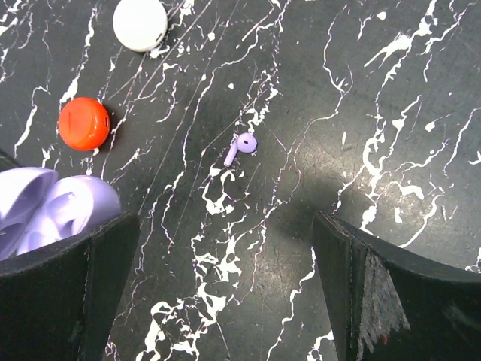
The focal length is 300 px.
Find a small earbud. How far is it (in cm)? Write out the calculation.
Position in the image: (246, 143)
Edges: (227, 155), (254, 138)
Span in pixels = √((254 − 227)² + (155 − 138)²) = 32 px
Actual span ≈ 2.7 cm
Depth = focal length × actual span ÷ span in pixels = 300 × 2.7 ÷ 32 = 25.3 cm
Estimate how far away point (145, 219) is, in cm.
27.2
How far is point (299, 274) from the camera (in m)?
0.235
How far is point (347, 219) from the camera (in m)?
0.226
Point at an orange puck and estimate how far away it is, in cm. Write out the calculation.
Position in the image: (84, 120)
Edges: (83, 97), (83, 150)
Span in pixels = 150 − 97 = 53 px
Actual span ≈ 4.9 cm
Depth = focal length × actual span ÷ span in pixels = 300 × 4.9 ÷ 53 = 27.7 cm
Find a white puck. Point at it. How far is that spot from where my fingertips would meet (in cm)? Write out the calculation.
Where the fingertips would meet: pixel (224, 216), depth ≈ 14.9 cm
White puck: pixel (139, 19), depth ≈ 25.4 cm
Ahead = object depth − fingertip depth = 25.4 − 14.9 = 10.5 cm
Right of the fingertips ≈ -8.0 cm
Down from the fingertips ≈ -15.9 cm
Straight-line distance = √(ahead² + right² + down²) = √(10.5² + (-8.0)² + (-15.9)²) = 20.7 cm
